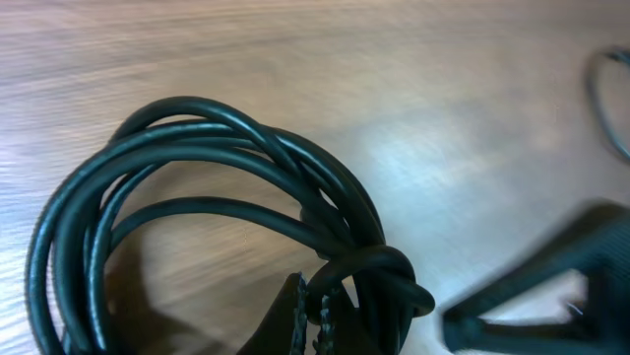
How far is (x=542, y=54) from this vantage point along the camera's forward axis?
0.289 metres

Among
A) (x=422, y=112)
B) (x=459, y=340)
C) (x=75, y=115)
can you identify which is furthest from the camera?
(x=422, y=112)

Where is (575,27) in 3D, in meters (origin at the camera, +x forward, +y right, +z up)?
(0.317, 0.260, 0.151)

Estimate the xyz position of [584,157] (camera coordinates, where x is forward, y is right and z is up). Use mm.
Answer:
(297, 253, 20)

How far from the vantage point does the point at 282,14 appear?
0.611 feet

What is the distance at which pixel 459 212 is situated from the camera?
8.88 inches

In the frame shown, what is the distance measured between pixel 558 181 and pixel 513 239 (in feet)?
0.265

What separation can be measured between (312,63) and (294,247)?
0.108 m

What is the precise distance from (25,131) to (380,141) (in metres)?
0.178

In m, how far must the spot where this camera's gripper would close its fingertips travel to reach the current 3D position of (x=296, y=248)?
0.080

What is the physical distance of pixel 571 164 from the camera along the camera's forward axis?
0.288 m

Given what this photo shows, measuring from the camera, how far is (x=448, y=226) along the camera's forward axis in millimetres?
220

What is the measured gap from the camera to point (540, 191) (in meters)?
0.266

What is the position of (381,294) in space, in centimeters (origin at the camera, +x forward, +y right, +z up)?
(10.8, 2.2, -3.9)

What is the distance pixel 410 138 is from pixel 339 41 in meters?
0.078

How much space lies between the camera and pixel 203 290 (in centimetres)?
15.3

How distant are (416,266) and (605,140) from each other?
26.8cm

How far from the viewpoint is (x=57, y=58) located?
139 mm

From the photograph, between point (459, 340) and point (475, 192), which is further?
point (475, 192)

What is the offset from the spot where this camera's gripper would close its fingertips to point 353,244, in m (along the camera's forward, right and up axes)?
(0.014, 0.014, 0.011)

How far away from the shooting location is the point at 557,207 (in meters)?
0.272

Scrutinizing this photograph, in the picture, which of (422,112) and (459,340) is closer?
(459,340)

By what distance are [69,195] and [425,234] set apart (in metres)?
0.190

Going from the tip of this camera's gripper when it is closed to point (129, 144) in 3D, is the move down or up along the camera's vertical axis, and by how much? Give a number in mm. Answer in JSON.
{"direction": "up", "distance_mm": 45}

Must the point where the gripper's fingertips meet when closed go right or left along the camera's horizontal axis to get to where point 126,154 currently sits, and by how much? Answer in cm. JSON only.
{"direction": "left", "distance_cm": 5.9}

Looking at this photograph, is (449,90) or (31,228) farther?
(449,90)

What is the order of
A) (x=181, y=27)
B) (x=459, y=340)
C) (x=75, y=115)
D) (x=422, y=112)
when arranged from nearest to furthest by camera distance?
(x=459, y=340), (x=75, y=115), (x=181, y=27), (x=422, y=112)
